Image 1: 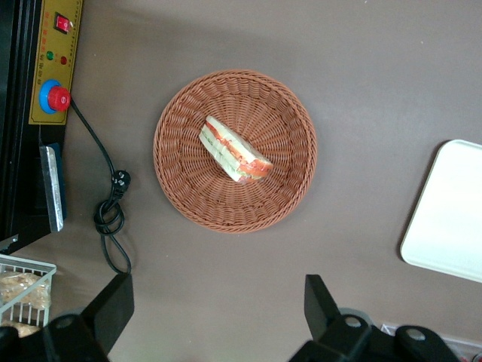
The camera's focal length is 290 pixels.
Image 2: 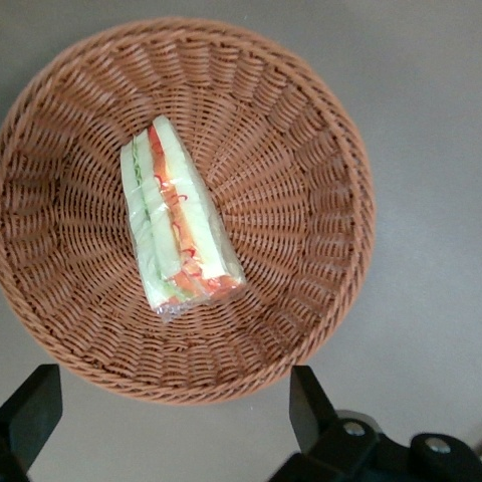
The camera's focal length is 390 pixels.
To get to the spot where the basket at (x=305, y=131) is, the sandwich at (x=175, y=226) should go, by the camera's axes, 9 cm right, 8 cm up and 6 cm forward.
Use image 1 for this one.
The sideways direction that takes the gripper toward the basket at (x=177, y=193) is left.
